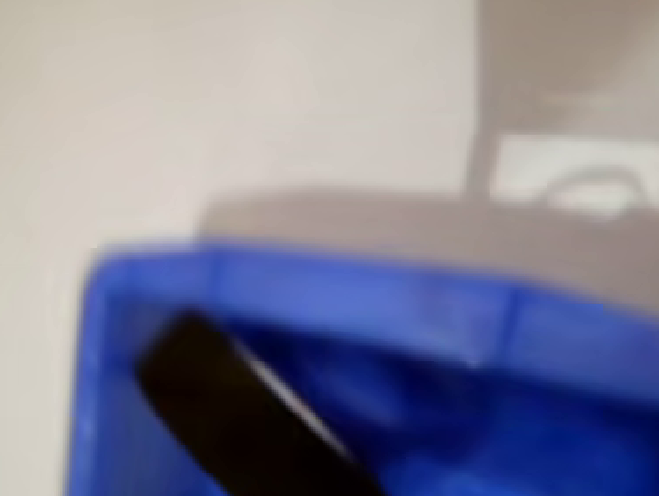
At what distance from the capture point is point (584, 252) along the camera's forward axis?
163 millimetres

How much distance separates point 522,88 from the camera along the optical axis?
167 millimetres

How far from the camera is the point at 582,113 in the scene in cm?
16.2

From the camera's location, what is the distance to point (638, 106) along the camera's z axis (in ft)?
0.518

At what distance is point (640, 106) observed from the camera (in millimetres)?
158

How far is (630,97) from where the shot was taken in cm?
15.9

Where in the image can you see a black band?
[257,444]

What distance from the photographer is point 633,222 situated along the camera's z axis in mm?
159
